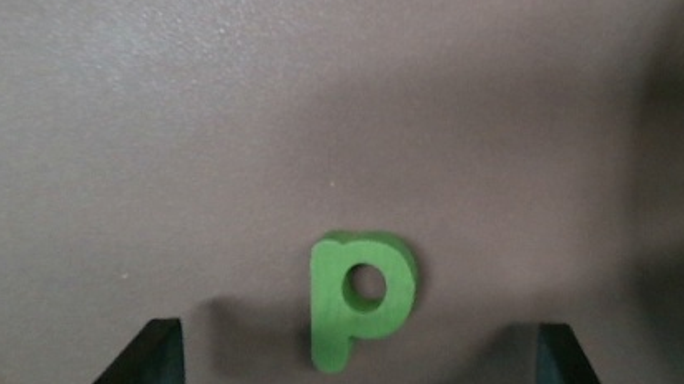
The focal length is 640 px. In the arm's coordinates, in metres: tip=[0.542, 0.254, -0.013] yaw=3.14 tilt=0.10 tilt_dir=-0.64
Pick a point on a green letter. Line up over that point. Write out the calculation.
Green letter: pixel (343, 316)
Spot straight below the gripper: (365, 341)
Gap right in the image ≈ -0.004 m
Gap up in the image ≈ 0.011 m
Image right, in the arm's axes = (cos(yaw), sin(yaw)) = (cos(3.14), sin(3.14)) = (-1.000, 0.002)
Image up, in the arm's axes = (-sin(yaw), cos(yaw)) = (-0.002, -1.000)
Move = gap right × image right + gap up × image up = -0.004 × (-1.000, 0.002) + 0.011 × (-0.002, -1.000) = (0.004, -0.011) m
Target = tip + move = (0.542, 0.254) + (0.004, -0.011) = (0.546, 0.243) m
Length of the move = √(0.004² + (-0.011)²) = 0.012 m
Lined up to begin with (within 0.02 m)? 0.012 < 0.02, so yes
